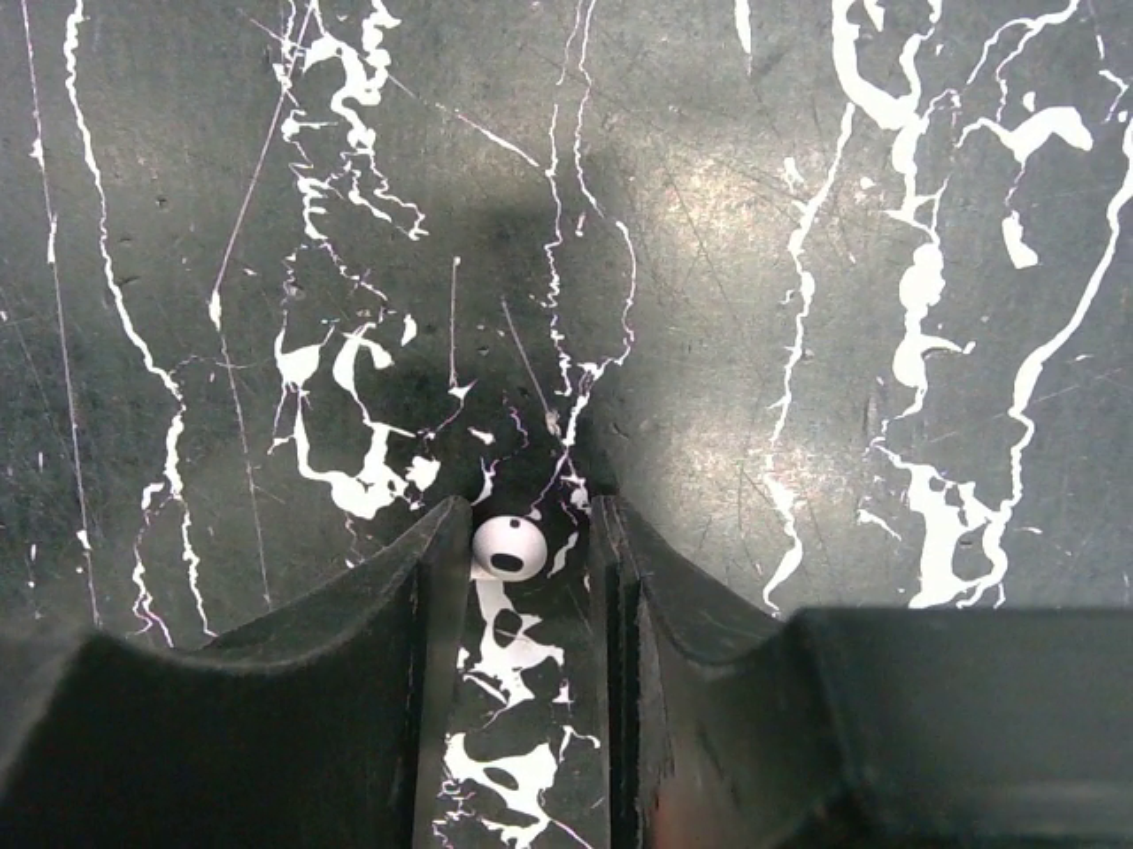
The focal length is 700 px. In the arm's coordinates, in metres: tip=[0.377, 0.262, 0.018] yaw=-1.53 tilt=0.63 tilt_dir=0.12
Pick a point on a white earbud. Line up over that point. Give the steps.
White earbud: at (508, 547)
Going straight down, the gripper lands at: (531, 504)
Offset right in the picture ≈ -0.004 m
Offset up in the picture ≈ -0.009 m
Picture right, in the arm's axes = (cos(yaw), sin(yaw)) = (cos(-1.53), sin(-1.53)) = (0.041, -0.999)
Picture up, in the arm's axes = (-sin(yaw), cos(yaw)) = (0.999, 0.041)
Move = offset right × picture right + offset up × picture up = -0.004 × (0.041, -0.999) + (-0.009) × (0.999, 0.041) = (-0.009, 0.004) m
Goal = tip + move = (0.377, 0.262) + (-0.009, 0.004) = (0.368, 0.266) m
Length of the move = √((-0.009)² + 0.004²) = 0.010 m
Already lined up (within 0.02 m)? 0.010 < 0.02, so yes
